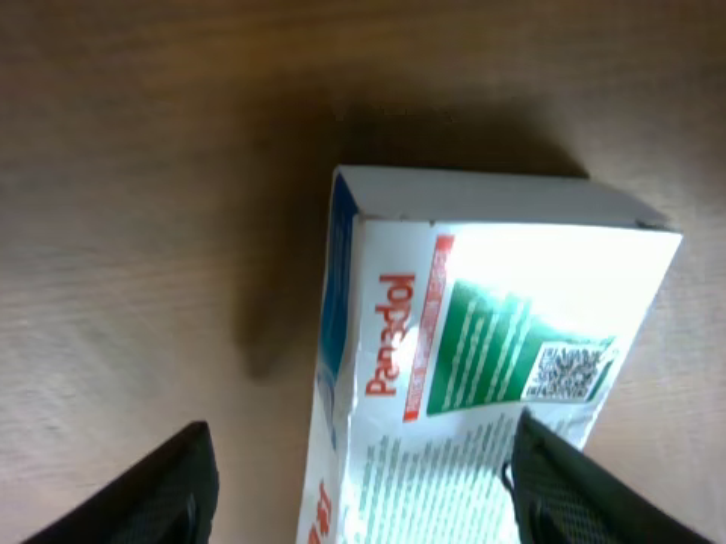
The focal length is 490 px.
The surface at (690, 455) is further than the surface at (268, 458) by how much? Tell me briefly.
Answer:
Close to 2.1 cm.
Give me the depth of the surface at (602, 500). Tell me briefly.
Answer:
Looks like 6.3 cm.
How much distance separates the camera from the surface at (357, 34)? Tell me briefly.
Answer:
About 7.7 cm.
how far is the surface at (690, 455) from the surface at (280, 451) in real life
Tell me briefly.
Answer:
Approximately 11.9 cm.
